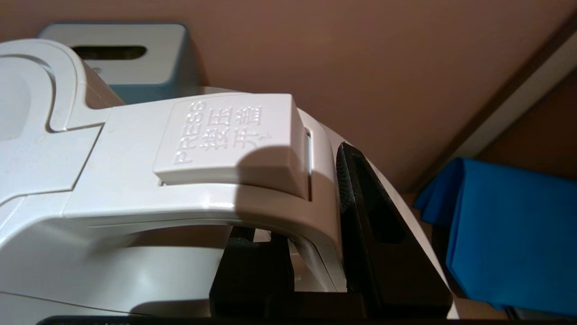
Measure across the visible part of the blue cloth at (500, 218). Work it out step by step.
True size ≈ 24.0 cm
Endpoints: (489, 303), (507, 167)
Size in the image = √((507 − 489)² + (303 − 167)²) = 137 px
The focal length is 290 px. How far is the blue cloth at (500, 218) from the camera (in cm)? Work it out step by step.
Depth = focal length × true size / size in the image = 290 × 24.0 / 137 = 50.8 cm
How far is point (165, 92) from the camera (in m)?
0.301
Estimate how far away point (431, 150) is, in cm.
62.9
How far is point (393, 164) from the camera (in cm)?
66.4
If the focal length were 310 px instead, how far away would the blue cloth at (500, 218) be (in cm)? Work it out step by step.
Depth = focal length × true size / size in the image = 310 × 24.0 / 137 = 54.3 cm
